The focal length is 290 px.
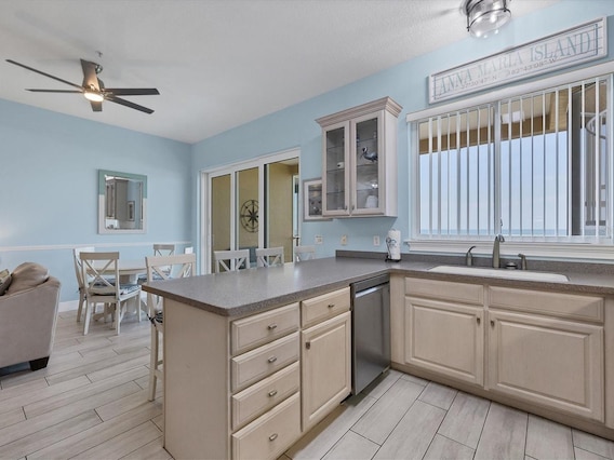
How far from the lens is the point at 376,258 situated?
2.98 m

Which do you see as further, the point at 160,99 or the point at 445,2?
the point at 160,99

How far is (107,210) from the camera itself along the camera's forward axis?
4.41 metres

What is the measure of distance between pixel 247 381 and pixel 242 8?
2.46 meters

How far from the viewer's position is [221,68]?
2.95m

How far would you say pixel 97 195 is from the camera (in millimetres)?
4320

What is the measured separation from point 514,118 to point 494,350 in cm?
178

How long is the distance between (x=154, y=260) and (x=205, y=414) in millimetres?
1140

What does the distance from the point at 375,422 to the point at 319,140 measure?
9.22 feet

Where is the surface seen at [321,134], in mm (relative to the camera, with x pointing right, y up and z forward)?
(157, 1090, 3363)

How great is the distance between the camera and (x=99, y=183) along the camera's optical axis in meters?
4.32

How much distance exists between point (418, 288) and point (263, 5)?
93.2 inches

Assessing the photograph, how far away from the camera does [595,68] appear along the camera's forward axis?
2048 mm

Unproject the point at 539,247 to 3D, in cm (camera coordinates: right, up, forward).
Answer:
(171, -13, 224)

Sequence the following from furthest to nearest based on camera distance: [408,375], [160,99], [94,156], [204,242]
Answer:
[204,242] > [94,156] > [160,99] > [408,375]

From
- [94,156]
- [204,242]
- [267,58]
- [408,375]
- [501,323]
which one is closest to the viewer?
[501,323]

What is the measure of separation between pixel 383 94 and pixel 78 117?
4.23m

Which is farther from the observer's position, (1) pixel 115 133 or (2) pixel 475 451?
(1) pixel 115 133

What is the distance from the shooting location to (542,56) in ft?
7.38

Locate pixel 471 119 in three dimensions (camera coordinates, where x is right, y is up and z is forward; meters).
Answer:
(1.40, 0.95, 2.58)

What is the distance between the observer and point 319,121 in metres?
3.05

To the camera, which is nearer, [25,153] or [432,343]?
[432,343]

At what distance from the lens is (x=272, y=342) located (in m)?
1.36
